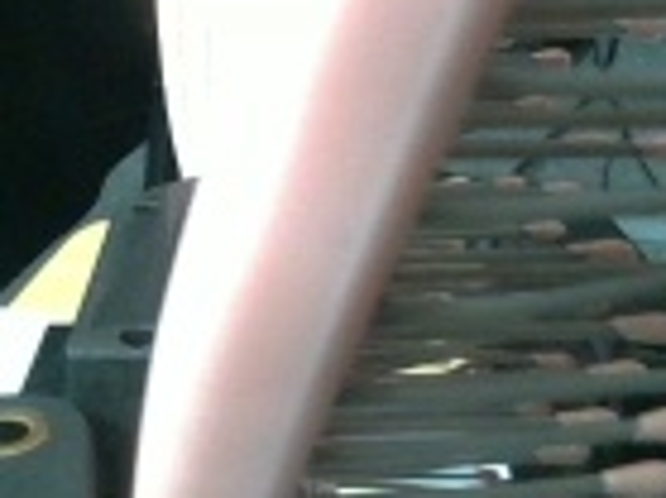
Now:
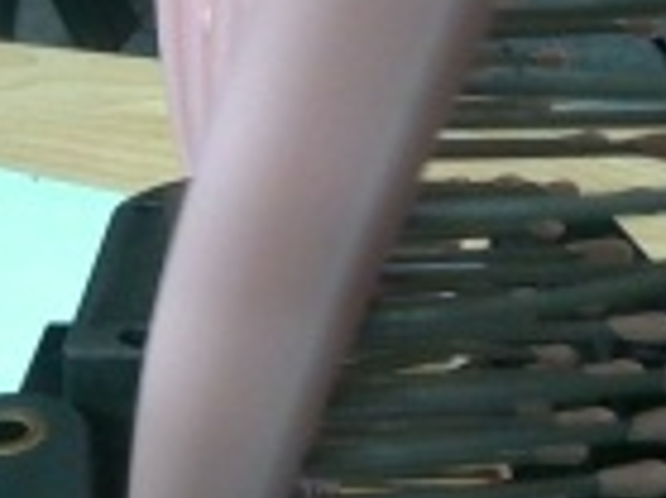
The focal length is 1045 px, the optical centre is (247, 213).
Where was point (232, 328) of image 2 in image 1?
moved
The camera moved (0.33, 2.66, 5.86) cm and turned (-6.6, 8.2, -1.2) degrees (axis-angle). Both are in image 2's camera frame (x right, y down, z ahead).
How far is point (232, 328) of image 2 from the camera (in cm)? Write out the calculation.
Match in image 1: it moved, so can't triangulate
Depth by eye ≈ 5.6 cm
